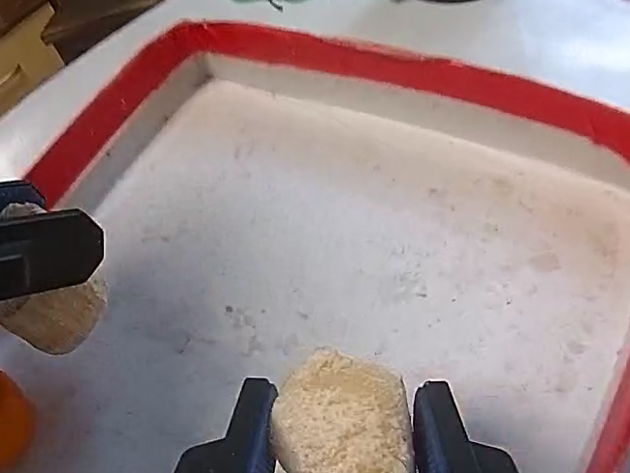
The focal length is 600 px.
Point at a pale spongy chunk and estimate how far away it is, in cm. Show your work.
Location: (339, 414)
Edge pixels: (272, 413), (412, 453)
Size in the image = sqrt((412 - 272)^2 + (453 - 413)^2) = 146 px
Physical size: about 2.7 cm
Distance from the camera = focal length * physical size / size in the image = 600 * 2.7 / 146 = 11.1 cm
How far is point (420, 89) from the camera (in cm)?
19.5
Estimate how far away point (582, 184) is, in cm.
17.9
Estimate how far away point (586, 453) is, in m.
0.135
